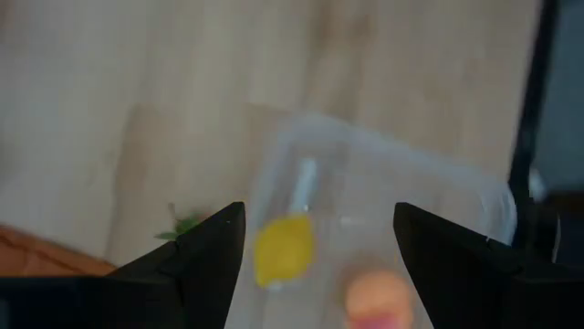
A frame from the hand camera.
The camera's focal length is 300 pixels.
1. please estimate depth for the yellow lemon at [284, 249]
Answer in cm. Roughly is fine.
21
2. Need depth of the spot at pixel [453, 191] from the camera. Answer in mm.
264
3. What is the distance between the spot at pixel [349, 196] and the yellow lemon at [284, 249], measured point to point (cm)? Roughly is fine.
8
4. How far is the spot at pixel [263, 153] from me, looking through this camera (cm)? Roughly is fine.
25
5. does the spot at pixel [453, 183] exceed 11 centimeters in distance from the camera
yes
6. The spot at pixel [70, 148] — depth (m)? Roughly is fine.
0.24
